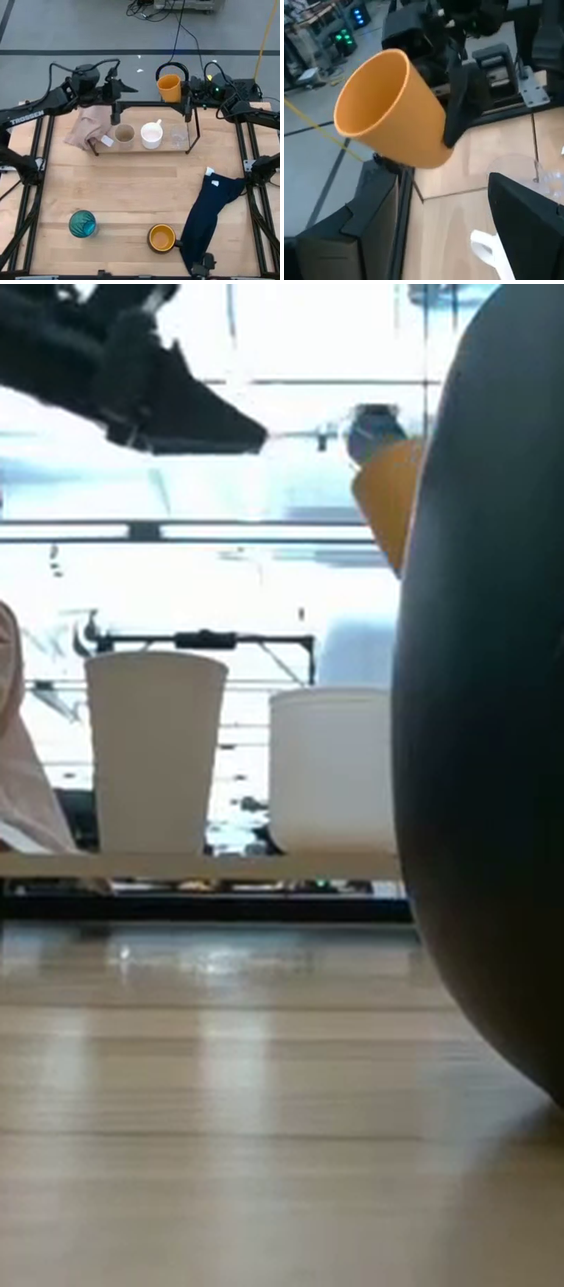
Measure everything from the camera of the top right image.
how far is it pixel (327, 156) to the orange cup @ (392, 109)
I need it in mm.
About 2495 mm apart.
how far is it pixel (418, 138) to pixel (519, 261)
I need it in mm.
About 124 mm apart.
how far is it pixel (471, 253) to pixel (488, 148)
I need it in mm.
About 259 mm apart.
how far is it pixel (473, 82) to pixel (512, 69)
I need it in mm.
About 41 mm apart.
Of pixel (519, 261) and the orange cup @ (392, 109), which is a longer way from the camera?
The orange cup @ (392, 109) is farther.
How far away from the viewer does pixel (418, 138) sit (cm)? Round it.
19 cm or so.
